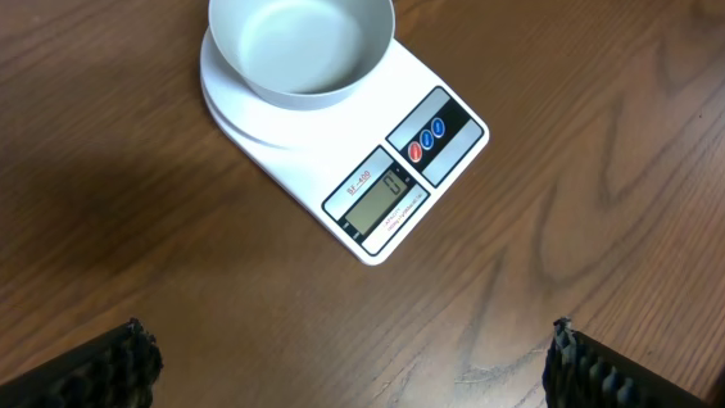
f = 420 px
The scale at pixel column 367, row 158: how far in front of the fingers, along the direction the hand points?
About 23 centimetres
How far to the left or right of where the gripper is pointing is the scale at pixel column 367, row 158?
1 centimetre right
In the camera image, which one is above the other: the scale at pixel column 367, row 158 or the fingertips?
The scale at pixel column 367, row 158
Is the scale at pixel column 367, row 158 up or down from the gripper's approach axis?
Down
